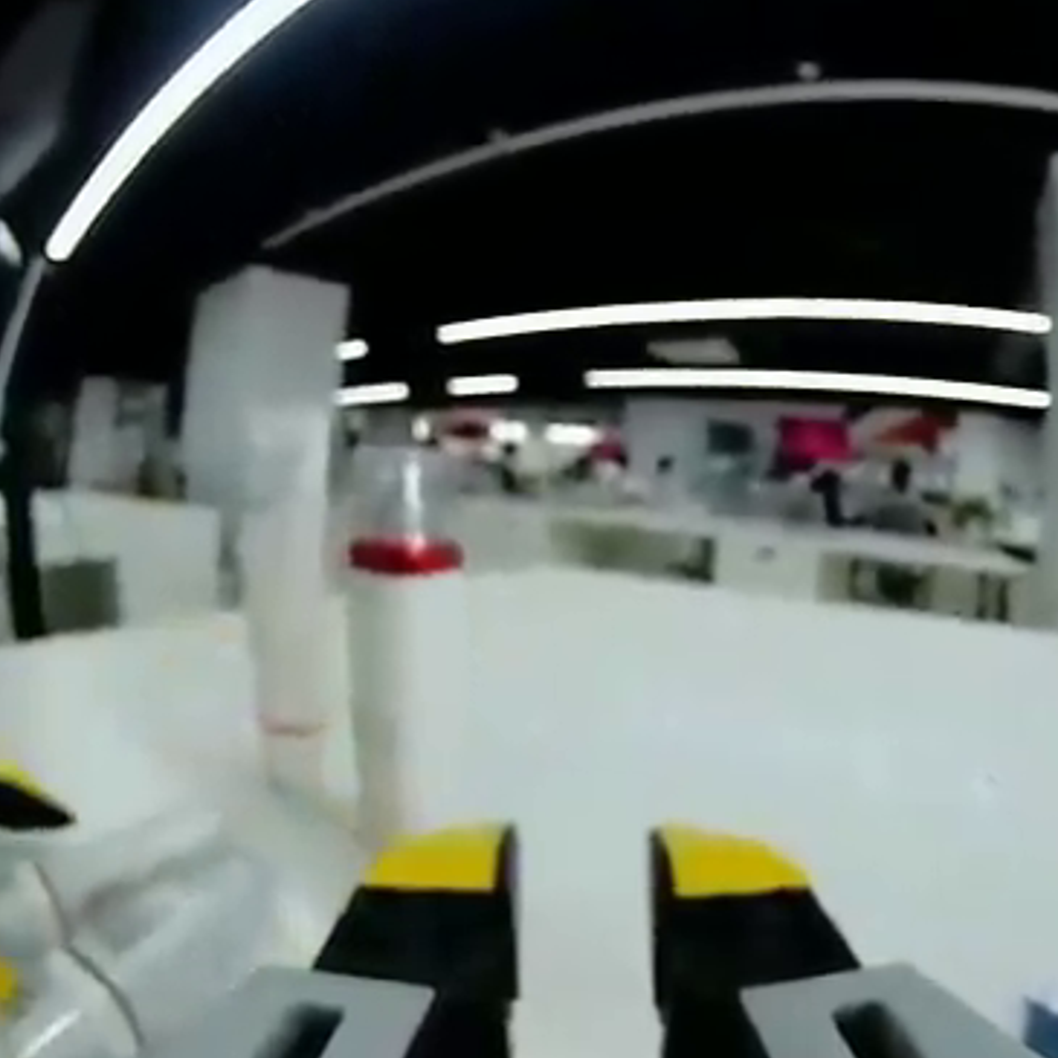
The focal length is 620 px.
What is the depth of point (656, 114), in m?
2.26
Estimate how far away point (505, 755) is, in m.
0.34
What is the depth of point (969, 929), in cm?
17.4
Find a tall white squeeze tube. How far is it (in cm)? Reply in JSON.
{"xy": [407, 592], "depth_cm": 22.0}
